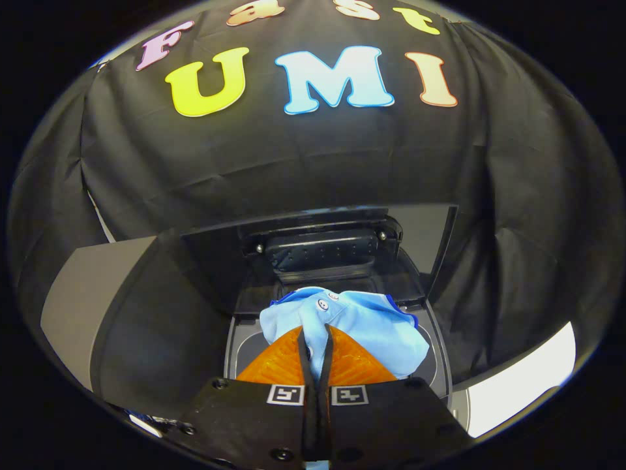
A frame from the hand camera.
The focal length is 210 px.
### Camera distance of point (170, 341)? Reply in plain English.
That's 211 mm.

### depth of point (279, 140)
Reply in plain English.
The camera is 599 mm from point (279, 140).

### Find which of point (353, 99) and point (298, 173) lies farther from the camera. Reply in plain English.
That's point (298, 173).

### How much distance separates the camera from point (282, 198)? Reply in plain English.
Point (282, 198) sits about 720 mm away.

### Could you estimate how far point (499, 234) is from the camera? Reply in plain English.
Looks like 548 mm.

